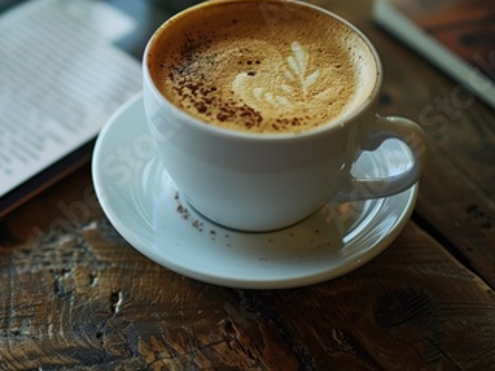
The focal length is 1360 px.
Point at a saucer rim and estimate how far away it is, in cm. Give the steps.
Pixel: (237, 280)
Endpoints: (95, 190), (376, 255)
Apparent span = √((376 − 95)² + (255 − 190)²) = 288 px
True span ≈ 11.8 cm
Depth = focal length × true span ÷ apparent span = 1360 × 11.8 ÷ 288 = 55.7 cm
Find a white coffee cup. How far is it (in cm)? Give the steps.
Pixel: (276, 158)
Endpoints: (155, 139), (421, 158)
Apparent span = √((421 − 155)² + (158 − 139)²) = 267 px
True span ≈ 10.6 cm
Depth = focal length × true span ÷ apparent span = 1360 × 10.6 ÷ 267 = 54.0 cm
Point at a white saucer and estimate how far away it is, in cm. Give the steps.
Pixel: (225, 248)
Endpoints: (98, 192), (389, 245)
Apparent span = √((389 − 98)² + (245 − 192)²) = 296 px
True span ≈ 12.4 cm
Depth = focal length × true span ÷ apparent span = 1360 × 12.4 ÷ 296 = 57.0 cm
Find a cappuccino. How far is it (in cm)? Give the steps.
Pixel: (262, 67)
Endpoints: (147, 57), (376, 73)
Apparent span = √((376 − 147)² + (73 − 57)²) = 230 px
True span ≈ 9.5 cm
Depth = focal length × true span ÷ apparent span = 1360 × 9.5 ÷ 230 = 56.2 cm
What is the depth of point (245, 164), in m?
0.53
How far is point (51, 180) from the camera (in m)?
0.61
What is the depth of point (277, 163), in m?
0.53
